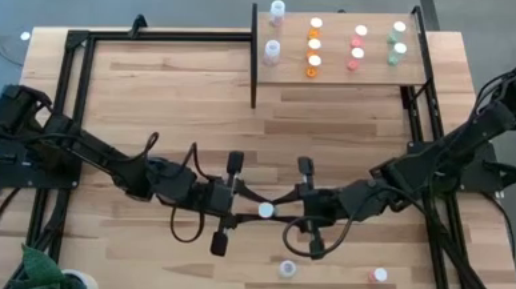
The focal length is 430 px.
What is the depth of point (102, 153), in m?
0.716
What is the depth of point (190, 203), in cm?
75.7
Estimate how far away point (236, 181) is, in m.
0.785
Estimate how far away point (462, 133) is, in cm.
68.4
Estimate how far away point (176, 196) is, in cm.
68.7
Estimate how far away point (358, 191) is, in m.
0.659
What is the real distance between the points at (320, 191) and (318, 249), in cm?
10.6
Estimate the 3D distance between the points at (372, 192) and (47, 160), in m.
0.648
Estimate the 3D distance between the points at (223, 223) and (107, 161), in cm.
23.3
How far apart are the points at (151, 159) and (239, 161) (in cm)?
16.2
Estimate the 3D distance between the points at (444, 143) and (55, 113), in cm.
63.2
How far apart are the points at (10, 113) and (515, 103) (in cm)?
81.8
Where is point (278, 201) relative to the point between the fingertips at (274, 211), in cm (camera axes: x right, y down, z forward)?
0.7, -1.8, -0.4
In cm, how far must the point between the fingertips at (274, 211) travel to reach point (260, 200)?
3.3
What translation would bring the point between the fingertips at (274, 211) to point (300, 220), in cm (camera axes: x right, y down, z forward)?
4.3, 0.6, -4.1
